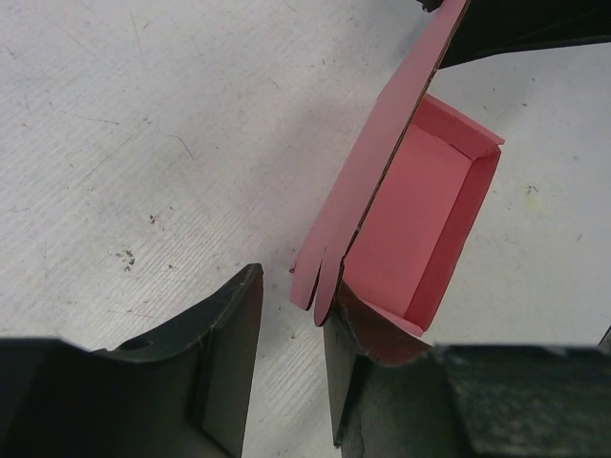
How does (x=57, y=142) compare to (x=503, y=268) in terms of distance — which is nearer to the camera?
(x=57, y=142)

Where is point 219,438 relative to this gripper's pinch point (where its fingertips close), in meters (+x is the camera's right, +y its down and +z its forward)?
(-0.013, 0.026, -0.072)

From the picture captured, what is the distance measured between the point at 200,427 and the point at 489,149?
23.2cm

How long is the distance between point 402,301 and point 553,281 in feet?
0.365

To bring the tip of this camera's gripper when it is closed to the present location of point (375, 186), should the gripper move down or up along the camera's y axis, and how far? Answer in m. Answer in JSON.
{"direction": "up", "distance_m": 0.030}

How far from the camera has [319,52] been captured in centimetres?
24.0

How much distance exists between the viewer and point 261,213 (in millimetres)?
223

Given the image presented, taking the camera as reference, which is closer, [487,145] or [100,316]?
[100,316]

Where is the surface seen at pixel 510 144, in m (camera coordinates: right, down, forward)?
(0.143, -0.061, 0.258)

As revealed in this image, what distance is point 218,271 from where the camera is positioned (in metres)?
0.215

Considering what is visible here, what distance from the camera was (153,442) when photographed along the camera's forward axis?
0.053 m

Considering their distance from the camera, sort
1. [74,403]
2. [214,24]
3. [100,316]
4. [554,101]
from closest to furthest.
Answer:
1. [74,403]
2. [100,316]
3. [214,24]
4. [554,101]

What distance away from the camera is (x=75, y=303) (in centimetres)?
20.0

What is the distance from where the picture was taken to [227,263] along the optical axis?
0.216m

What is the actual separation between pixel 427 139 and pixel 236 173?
0.126 metres

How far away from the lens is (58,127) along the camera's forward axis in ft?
0.681

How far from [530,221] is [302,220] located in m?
0.158

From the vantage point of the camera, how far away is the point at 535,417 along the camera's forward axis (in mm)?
29

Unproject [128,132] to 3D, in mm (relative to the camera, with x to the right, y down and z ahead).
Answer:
(-100, -58, 214)

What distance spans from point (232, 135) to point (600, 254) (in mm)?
264

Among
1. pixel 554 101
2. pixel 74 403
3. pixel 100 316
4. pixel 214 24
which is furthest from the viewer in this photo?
pixel 554 101

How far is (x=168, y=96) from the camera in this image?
220mm

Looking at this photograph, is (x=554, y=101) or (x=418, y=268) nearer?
(x=418, y=268)

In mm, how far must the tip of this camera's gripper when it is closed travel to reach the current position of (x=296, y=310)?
76

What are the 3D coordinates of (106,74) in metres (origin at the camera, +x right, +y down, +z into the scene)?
(-0.114, -0.092, 0.215)

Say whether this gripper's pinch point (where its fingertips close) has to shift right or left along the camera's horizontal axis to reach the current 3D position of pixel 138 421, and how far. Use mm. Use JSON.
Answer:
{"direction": "left", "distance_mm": 17}

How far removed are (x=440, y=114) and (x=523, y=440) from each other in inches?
8.88
